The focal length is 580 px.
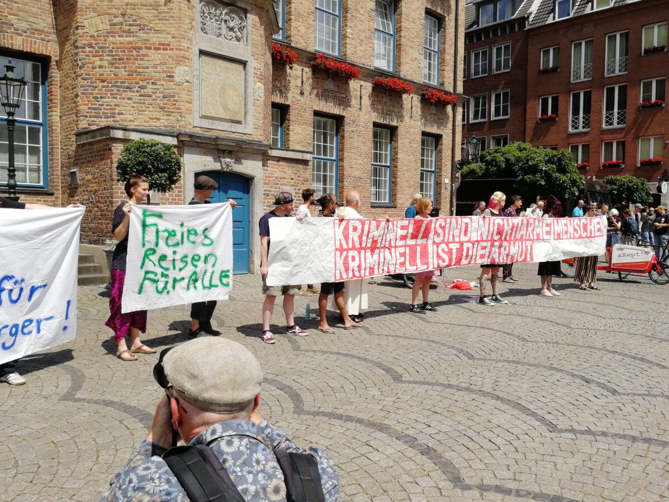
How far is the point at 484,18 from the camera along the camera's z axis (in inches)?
1638

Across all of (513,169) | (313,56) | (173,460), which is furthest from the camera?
(513,169)

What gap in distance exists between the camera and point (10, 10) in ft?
39.6

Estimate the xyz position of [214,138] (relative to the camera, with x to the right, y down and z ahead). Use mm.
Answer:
(-2597, -2445, 12585)

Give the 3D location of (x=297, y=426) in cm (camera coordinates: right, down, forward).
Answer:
(-27, 131, 432)

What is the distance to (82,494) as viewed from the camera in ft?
10.8

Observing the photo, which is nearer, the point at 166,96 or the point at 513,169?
the point at 166,96

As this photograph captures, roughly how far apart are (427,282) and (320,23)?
36.3ft

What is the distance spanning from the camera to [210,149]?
12813mm

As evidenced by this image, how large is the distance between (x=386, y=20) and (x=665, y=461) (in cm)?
1828

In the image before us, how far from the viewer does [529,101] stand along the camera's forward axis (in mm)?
38554

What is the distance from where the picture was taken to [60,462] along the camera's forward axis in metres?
3.69

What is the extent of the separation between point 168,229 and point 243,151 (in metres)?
7.05

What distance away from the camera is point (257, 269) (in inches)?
546

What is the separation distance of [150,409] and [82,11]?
34.2ft

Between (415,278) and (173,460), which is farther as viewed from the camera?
(415,278)

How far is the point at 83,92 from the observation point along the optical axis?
12200 mm

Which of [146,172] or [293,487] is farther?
[146,172]

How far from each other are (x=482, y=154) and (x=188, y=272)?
25.5 meters

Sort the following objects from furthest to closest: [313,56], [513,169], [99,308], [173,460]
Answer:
[513,169]
[313,56]
[99,308]
[173,460]

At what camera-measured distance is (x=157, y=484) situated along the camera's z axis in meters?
1.48

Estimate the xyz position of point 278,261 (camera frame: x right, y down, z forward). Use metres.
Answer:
(-0.71, 0.13, 7.36)

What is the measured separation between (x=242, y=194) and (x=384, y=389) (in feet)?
30.5
